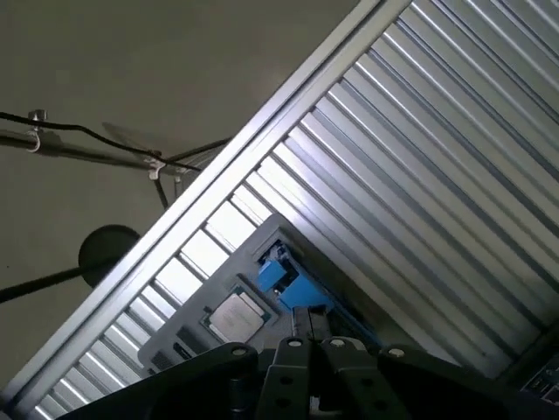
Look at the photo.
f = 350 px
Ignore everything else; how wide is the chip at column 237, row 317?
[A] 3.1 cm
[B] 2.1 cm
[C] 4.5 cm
[C] 4.5 cm
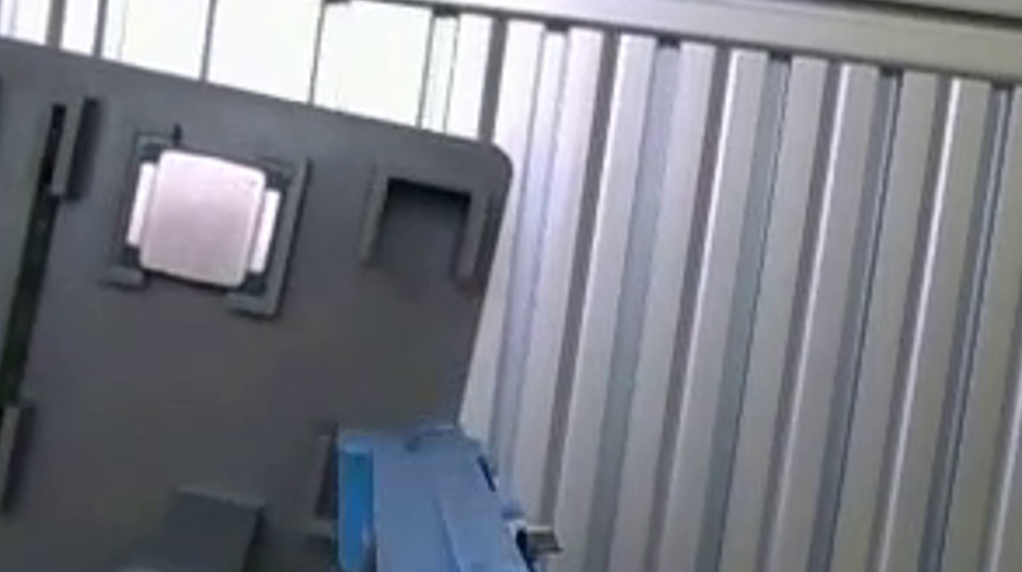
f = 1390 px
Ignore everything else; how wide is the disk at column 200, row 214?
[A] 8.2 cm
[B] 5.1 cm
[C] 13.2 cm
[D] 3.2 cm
[B] 5.1 cm
